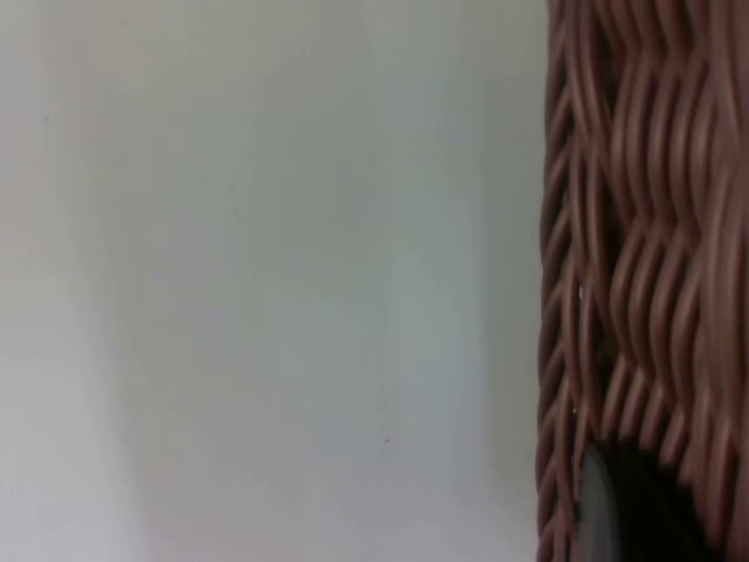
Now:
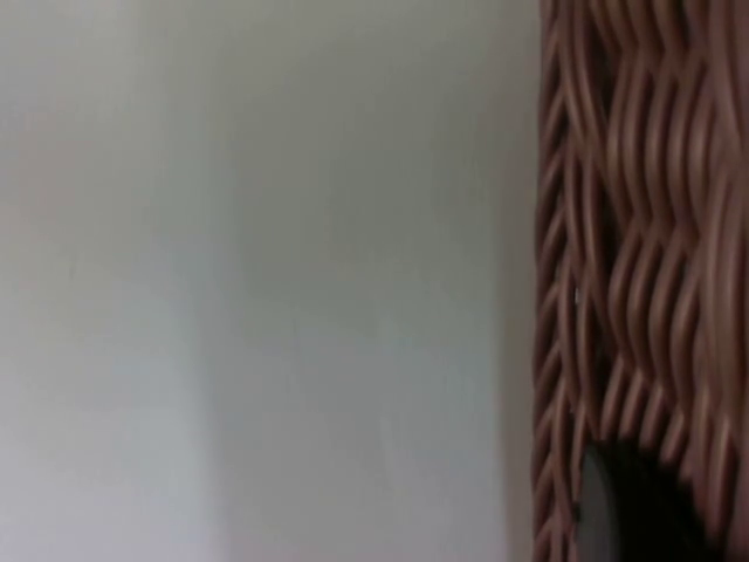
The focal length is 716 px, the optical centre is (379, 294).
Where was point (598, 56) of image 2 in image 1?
moved
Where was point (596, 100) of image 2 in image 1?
moved
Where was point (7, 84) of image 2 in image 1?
out of view
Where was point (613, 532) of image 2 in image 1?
on the gripper
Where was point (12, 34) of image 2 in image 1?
out of view
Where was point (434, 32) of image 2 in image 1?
out of view
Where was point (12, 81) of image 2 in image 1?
out of view
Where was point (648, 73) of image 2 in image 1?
moved
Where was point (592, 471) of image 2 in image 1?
on the gripper
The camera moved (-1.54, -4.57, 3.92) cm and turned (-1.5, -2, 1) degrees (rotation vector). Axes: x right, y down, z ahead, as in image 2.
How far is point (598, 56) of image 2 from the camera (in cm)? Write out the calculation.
Same point in image 1: it moved, so can't triangulate
Depth by eye ≈ 14.2 cm
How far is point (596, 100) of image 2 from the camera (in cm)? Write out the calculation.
Same point in image 1: it moved, so can't triangulate
Depth by eye ≈ 14.2 cm
